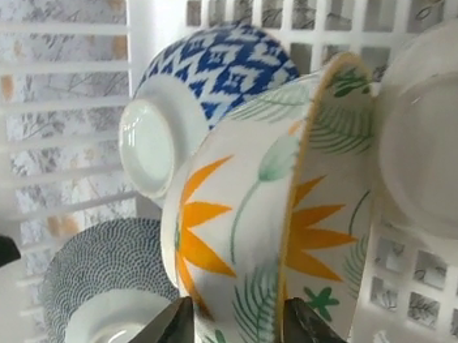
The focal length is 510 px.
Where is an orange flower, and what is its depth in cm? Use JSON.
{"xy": [191, 249], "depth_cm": 14.8}
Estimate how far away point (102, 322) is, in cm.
26.4
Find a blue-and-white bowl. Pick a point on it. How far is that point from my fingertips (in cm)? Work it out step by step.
Where the fingertips would meet: at (238, 301), depth ≈ 14.9 cm
Blue-and-white bowl: at (226, 64), depth ≈ 23.1 cm
Ahead = object depth - fingertip depth = 23.1 - 14.9 = 8.2 cm
Right of the fingertips ≈ -0.6 cm
Down from the fingertips ≈ -9.7 cm
Total distance = √(ahead² + right² + down²) = √(8.2² + (-0.6)² + (-9.7)²) = 12.7 cm
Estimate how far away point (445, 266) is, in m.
0.22
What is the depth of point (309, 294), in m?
0.20
